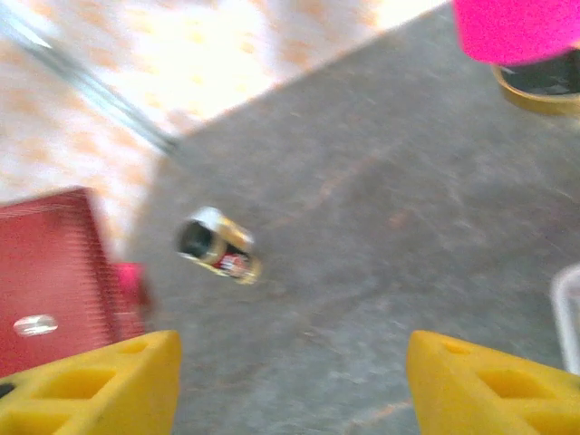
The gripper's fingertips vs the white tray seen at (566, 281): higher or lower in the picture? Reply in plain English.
The gripper's fingertips are lower in the picture.
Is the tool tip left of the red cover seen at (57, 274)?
nope
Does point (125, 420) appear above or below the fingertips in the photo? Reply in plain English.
Point (125, 420) appears below the fingertips in the photo.
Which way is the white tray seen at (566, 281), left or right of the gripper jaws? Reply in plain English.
Right!
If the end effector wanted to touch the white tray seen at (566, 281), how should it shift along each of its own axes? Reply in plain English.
It's 17.2 cm right, 6.3 cm down and 11.2 cm forward.
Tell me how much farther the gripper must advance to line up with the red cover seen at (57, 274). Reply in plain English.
I'd say 5.6 cm.
